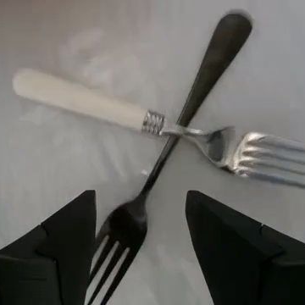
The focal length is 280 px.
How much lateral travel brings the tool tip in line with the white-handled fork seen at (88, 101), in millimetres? 25 mm to the left
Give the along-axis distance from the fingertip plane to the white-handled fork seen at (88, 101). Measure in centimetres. 5 cm
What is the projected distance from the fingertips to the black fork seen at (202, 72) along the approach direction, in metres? 0.05 m
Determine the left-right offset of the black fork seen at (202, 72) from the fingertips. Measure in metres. 0.03 m to the right
